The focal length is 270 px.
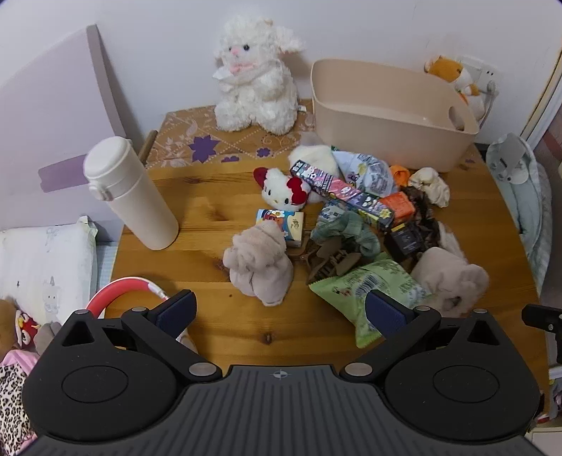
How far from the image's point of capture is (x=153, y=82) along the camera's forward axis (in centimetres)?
46.6

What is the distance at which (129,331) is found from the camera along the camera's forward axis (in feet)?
0.251

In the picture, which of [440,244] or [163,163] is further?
[163,163]

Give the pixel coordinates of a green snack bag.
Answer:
[364,290]

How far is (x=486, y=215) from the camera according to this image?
37.6 cm

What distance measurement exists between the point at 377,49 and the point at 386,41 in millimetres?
29

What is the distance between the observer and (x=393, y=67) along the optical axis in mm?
445

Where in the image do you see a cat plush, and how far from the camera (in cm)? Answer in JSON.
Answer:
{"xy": [282, 191], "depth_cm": 36.4}

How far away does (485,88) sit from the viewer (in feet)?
1.615

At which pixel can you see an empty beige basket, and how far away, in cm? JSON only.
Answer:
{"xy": [391, 139], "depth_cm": 38.1}

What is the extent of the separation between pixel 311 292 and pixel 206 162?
0.972 feet

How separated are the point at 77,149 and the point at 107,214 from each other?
221 mm

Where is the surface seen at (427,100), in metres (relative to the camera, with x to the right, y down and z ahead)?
(0.322, -0.282, 0.472)

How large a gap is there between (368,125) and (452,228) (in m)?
0.215

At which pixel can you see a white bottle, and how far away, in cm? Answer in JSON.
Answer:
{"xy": [133, 196], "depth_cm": 26.5}

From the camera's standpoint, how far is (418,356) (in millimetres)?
61

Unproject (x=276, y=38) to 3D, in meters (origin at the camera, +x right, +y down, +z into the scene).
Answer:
(-0.009, -0.327, 0.373)

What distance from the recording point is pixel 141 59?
1.347 ft

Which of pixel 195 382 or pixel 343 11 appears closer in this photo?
pixel 195 382

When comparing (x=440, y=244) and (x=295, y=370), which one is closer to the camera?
(x=295, y=370)

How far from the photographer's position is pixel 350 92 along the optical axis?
0.501 metres

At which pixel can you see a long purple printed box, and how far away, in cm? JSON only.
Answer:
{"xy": [342, 192], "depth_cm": 33.1}

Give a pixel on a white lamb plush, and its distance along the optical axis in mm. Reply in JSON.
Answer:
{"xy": [257, 79], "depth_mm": 397}
